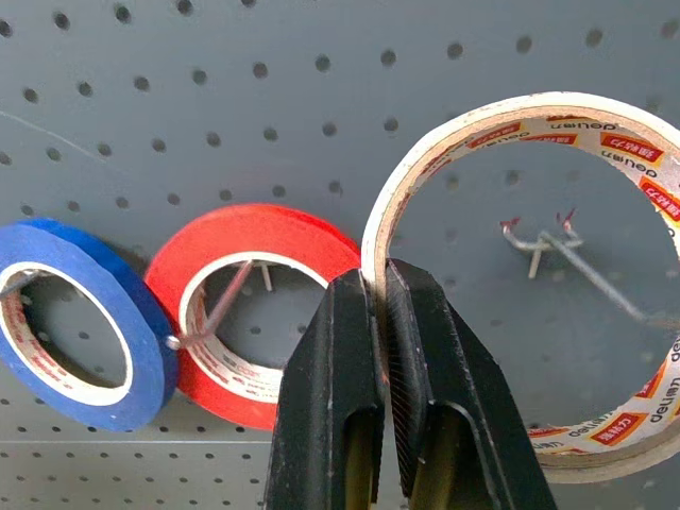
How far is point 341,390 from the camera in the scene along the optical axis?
0.060 meters

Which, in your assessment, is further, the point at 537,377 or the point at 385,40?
the point at 537,377

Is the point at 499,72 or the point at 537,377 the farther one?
the point at 537,377

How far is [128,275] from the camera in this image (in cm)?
17.2

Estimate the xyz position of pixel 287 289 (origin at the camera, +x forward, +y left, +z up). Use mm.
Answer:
(192, 22, -16)

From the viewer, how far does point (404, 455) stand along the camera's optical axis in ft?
0.222

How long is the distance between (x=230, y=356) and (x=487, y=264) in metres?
0.131

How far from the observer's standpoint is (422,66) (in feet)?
0.501

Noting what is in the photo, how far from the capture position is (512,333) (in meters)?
0.197

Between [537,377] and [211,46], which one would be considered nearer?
[211,46]

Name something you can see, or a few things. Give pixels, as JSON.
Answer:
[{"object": "thin metal hook", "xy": [597, 279]}]

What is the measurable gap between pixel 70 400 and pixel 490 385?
220 mm

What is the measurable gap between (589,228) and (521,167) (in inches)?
1.58

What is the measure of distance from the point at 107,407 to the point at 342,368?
0.184 meters

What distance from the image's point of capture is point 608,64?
0.148 m

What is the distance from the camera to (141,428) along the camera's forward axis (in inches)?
9.73

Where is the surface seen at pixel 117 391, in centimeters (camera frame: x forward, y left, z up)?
(19.8, 10.4, -6.6)

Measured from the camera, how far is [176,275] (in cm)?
17.2
